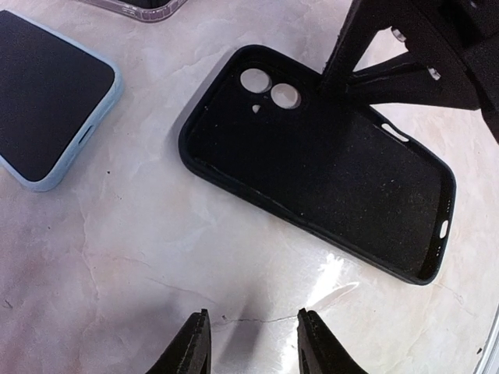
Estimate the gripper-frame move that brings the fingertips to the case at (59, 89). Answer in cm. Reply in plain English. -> It's 9.8 cm left, 8.3 cm up and 5.9 cm forward in the gripper's frame.
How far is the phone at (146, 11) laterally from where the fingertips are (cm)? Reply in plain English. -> Approximately 6.1 cm left.
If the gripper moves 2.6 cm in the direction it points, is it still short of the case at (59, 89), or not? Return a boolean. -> true
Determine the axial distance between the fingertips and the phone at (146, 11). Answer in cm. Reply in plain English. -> Roughly 9.9 cm.
